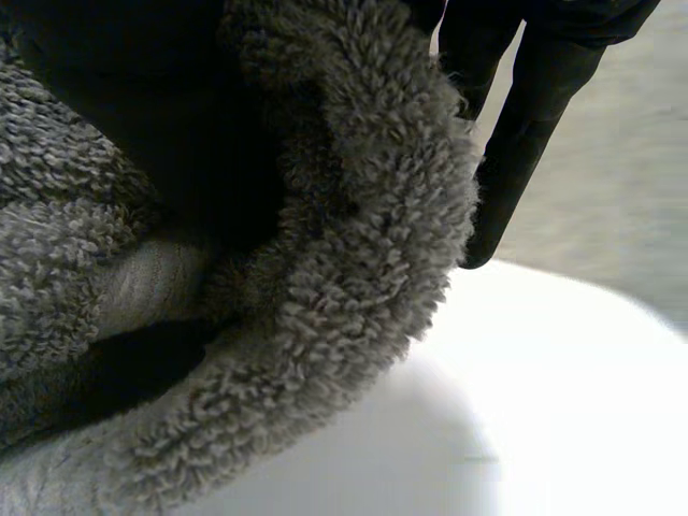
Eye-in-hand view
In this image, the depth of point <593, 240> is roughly 51.2 cm.
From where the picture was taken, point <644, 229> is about 49.9 cm away.
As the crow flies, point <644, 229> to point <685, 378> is 27.1 cm.
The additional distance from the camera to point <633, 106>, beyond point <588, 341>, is 15.1 cm.
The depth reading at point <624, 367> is 28.3 cm.
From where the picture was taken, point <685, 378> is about 28.8 cm away.
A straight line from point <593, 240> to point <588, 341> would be 24.5 cm long.
